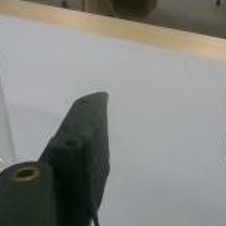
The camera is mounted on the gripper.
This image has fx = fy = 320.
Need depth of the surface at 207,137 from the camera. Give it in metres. 0.239 m.
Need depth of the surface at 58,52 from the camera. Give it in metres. 0.340 m.
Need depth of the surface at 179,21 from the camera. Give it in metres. 2.015 m.
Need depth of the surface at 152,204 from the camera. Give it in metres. 0.195 m.
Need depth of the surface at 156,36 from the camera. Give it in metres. 0.415 m.
